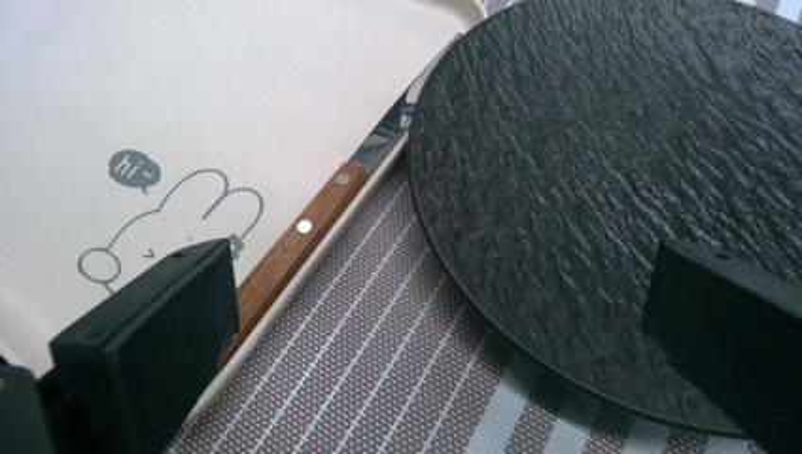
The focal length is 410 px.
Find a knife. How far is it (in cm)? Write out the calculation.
Location: (265, 282)
Edge pixels: (324, 187), (348, 206)
Size in pixels = √((348 - 324)² + (206 - 187)²) = 31 px
Real size ≈ 1.3 cm
Depth = focal length · real size / size in pixels = 410 · 1.3 / 31 = 17.2 cm
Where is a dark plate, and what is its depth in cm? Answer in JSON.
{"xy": [606, 139], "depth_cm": 18.4}
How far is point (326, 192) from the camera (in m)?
0.178
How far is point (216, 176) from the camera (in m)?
0.199
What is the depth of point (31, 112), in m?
0.222
